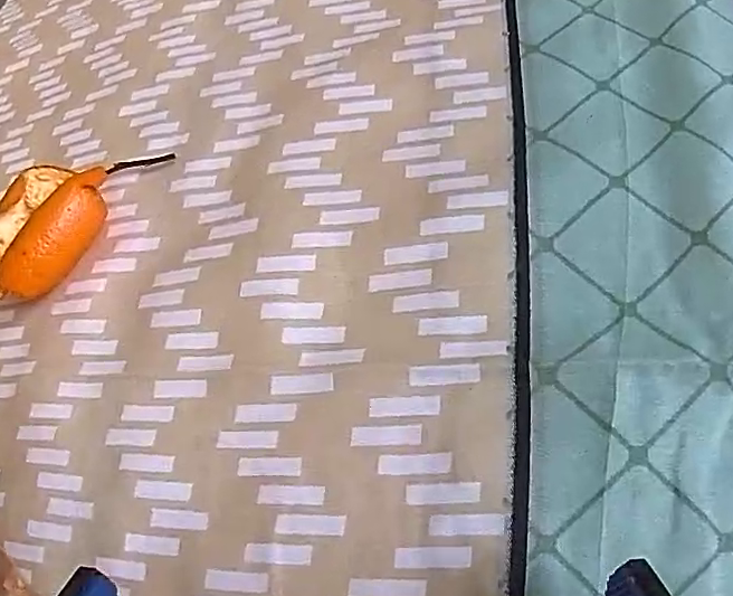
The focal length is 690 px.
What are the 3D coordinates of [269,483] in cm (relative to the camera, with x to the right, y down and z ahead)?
(-2.3, 4.3, 15.4)

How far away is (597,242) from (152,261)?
127 millimetres

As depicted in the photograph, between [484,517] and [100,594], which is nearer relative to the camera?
[100,594]

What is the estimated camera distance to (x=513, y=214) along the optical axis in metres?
0.17

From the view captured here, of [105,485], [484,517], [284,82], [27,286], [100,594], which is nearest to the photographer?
[100,594]

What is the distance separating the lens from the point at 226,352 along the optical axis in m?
0.17

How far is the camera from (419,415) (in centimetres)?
15.2

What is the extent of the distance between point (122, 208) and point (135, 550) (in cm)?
11.3

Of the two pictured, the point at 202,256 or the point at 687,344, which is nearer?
the point at 687,344

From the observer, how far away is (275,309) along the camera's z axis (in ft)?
0.58

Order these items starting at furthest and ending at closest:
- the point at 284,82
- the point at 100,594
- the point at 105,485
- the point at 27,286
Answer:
the point at 284,82, the point at 27,286, the point at 105,485, the point at 100,594

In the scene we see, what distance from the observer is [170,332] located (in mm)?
184

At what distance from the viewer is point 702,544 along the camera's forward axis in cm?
12.0

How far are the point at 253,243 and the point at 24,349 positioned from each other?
8.4cm

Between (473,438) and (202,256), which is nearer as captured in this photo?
(473,438)

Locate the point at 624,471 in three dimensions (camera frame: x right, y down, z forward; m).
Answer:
(0.054, 0.035, 0.132)

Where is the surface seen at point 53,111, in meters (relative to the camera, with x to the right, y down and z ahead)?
(-0.130, -0.082, 0.261)

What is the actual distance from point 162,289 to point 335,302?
5.5cm

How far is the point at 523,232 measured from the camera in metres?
0.17

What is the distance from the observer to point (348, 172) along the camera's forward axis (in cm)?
19.4

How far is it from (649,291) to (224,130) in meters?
0.14

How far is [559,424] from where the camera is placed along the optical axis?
14.1 centimetres

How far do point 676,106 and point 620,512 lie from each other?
0.11 meters
